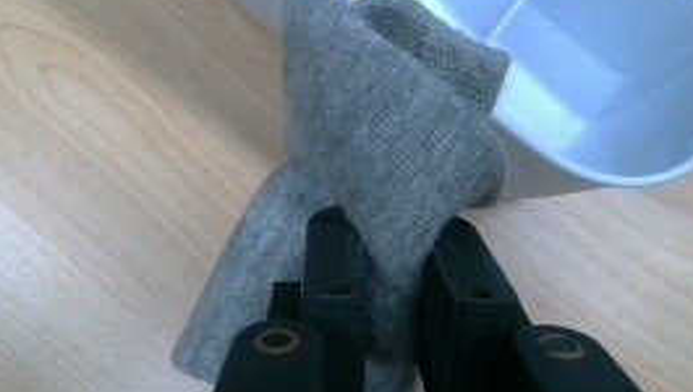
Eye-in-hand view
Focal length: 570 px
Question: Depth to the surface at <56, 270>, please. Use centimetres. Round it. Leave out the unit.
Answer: 20

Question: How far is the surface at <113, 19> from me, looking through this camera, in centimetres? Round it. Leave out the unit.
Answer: 21

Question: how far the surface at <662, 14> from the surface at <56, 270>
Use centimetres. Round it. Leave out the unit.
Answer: 22

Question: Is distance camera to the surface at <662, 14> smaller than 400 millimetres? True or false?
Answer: True

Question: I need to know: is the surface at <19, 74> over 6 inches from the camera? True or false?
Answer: True

